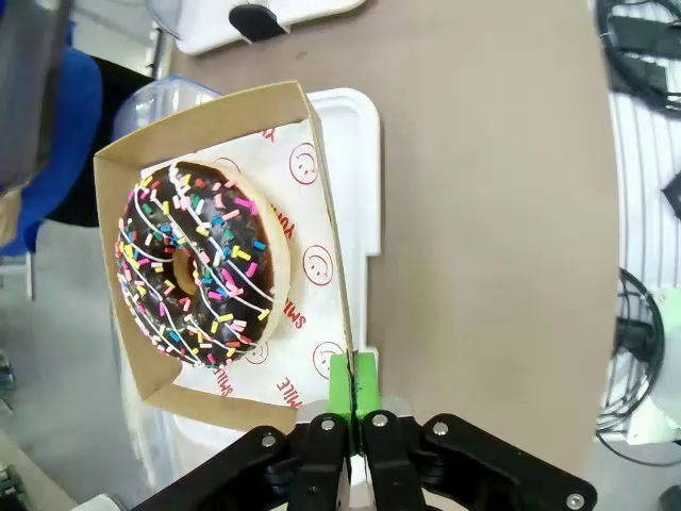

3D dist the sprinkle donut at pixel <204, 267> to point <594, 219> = 36 centimeters
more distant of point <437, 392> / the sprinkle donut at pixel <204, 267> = point <437, 392>
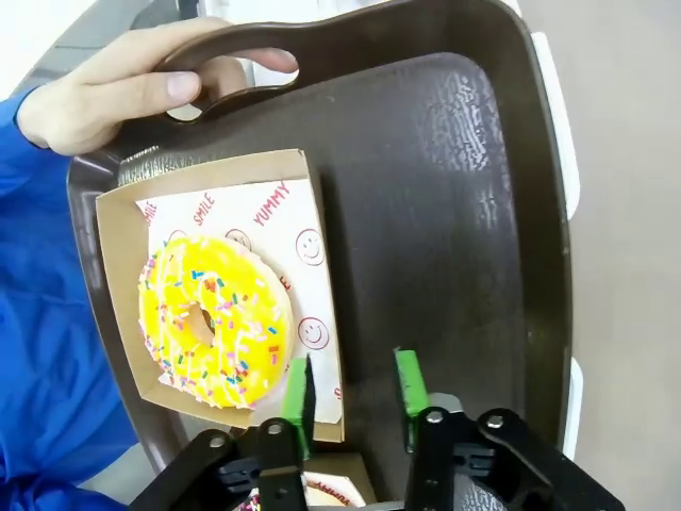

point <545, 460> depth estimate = 8 centimeters
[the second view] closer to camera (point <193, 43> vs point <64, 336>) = point <193, 43>
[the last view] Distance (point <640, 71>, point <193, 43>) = 38 centimeters
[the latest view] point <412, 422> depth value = 11 centimeters
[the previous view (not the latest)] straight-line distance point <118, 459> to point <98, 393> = 47 centimeters
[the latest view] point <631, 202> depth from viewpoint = 29 centimeters
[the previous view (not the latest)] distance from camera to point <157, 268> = 16 centimeters
